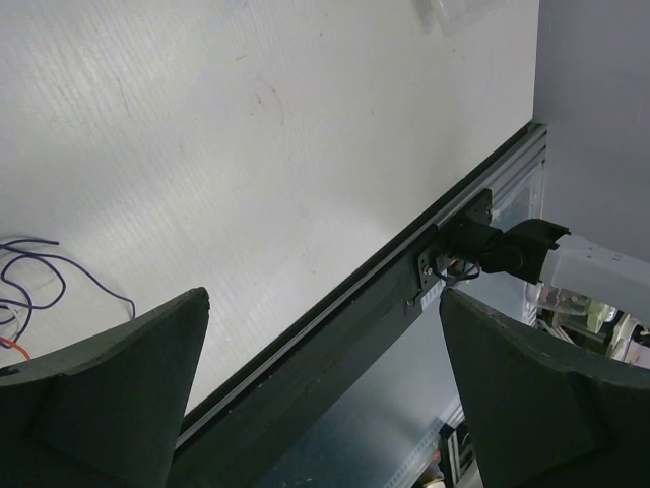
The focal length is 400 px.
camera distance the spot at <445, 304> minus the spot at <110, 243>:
-14.6 cm.
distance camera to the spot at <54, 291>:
27.3 cm.
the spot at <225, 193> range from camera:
33.8 cm.
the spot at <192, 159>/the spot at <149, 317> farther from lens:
The spot at <192, 159>.
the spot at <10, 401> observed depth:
5.7 cm.
